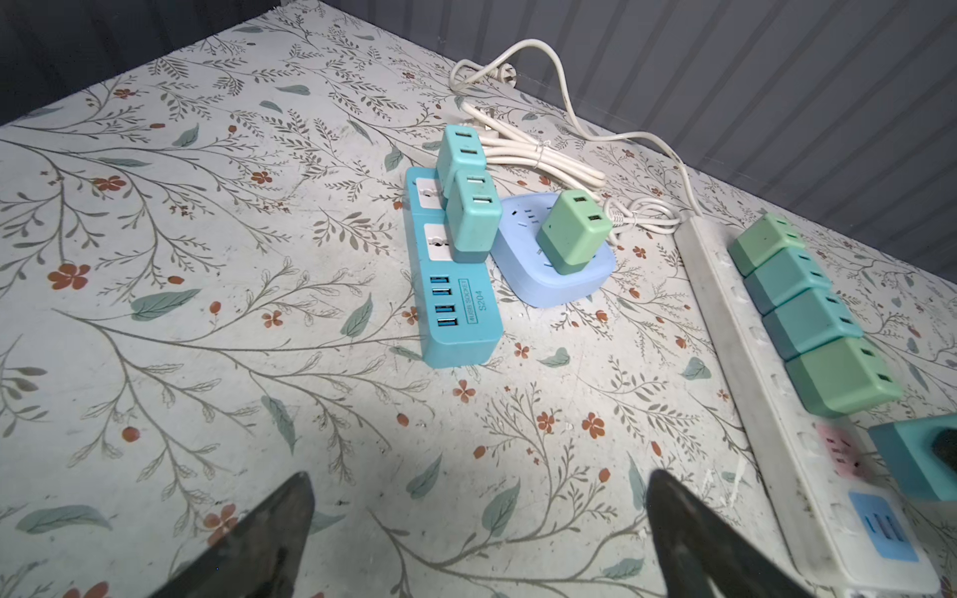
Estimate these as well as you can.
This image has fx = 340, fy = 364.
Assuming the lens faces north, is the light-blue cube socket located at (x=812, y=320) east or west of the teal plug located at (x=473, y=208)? East.
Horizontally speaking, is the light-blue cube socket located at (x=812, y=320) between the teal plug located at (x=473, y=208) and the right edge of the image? Yes.
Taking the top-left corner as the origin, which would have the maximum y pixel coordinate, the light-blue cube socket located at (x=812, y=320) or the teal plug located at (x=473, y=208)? The light-blue cube socket.
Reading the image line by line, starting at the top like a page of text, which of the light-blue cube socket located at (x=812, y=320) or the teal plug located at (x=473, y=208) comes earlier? The teal plug.
